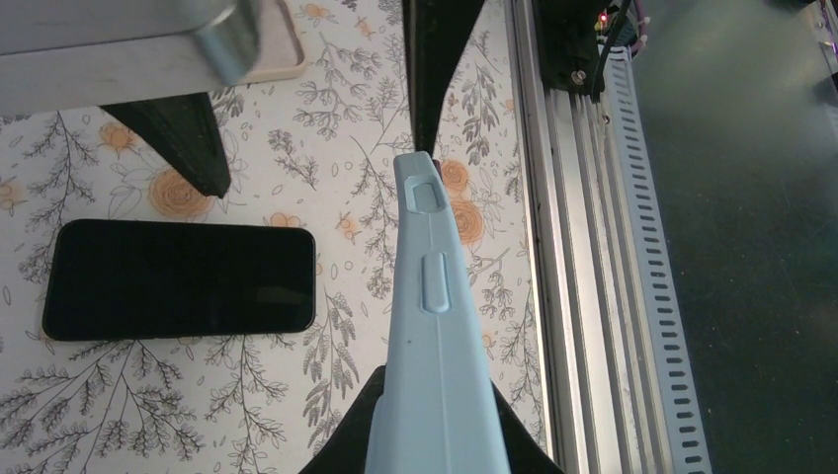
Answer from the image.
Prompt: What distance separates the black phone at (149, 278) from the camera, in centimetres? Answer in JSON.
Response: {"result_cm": 25.6}

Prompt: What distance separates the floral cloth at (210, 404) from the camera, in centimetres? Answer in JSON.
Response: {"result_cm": 25.3}

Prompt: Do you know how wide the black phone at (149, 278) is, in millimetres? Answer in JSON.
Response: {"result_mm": 70}

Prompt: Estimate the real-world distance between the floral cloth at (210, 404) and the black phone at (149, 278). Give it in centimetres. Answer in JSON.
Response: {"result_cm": 8.4}

